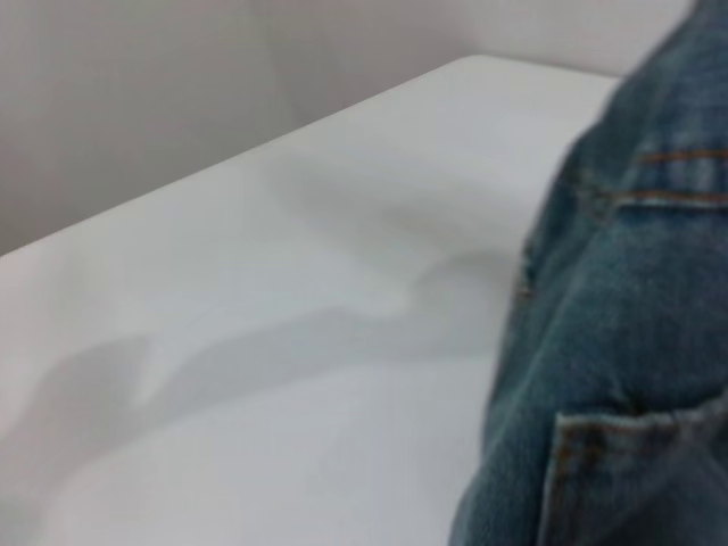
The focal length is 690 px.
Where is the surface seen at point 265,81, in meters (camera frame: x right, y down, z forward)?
(-0.201, -0.368, 1.311)

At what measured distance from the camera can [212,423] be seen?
34.8cm

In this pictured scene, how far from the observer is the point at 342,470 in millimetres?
295

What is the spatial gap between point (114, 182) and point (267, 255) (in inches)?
35.16

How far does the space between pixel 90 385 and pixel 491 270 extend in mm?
245

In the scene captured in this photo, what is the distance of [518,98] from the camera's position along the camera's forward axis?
61.7cm

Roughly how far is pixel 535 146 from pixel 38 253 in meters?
0.443

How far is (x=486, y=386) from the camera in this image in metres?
0.315

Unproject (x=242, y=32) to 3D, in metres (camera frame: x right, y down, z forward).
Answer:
(-0.233, -0.439, 1.254)

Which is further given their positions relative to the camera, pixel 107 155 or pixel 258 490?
pixel 107 155

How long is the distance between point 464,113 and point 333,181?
0.468ft

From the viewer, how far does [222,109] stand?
1.304 m

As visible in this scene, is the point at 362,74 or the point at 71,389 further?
the point at 362,74

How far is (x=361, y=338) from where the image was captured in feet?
1.226

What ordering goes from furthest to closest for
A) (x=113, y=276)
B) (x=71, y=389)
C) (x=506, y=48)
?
1. (x=506, y=48)
2. (x=113, y=276)
3. (x=71, y=389)

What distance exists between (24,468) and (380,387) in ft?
0.628

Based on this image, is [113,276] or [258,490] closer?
[258,490]

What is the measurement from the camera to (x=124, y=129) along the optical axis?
124.4cm

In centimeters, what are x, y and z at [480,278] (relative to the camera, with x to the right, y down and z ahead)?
(6.2, 0.2, 39.1)

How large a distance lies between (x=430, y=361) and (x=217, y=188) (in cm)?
36.9

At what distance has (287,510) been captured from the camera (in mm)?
285

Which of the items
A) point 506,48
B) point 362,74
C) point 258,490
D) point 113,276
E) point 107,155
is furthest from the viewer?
point 107,155

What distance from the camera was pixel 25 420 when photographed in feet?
1.307
